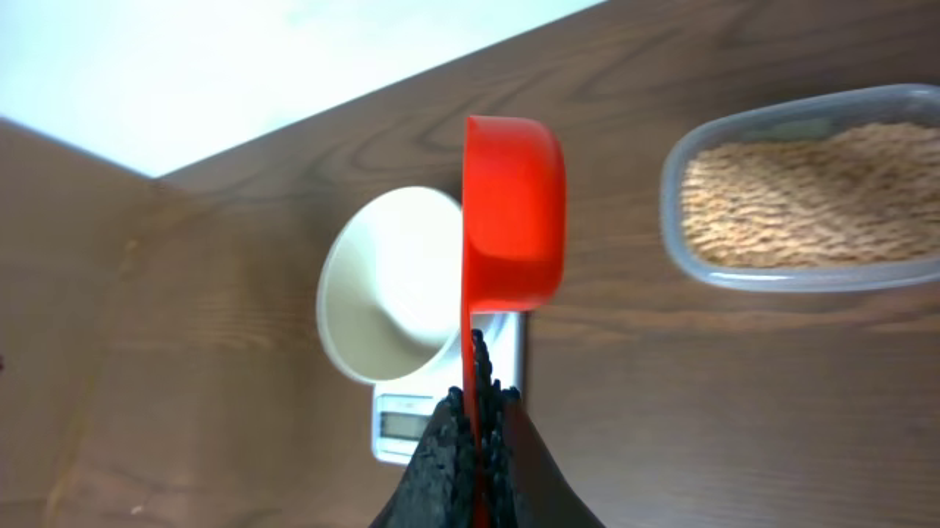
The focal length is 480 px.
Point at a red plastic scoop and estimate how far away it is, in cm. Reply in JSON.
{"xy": [514, 163], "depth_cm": 10.0}
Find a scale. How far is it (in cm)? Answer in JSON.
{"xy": [406, 398], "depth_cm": 45.5}
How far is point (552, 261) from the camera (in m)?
0.100
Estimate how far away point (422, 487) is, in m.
0.062
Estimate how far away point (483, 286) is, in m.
0.097
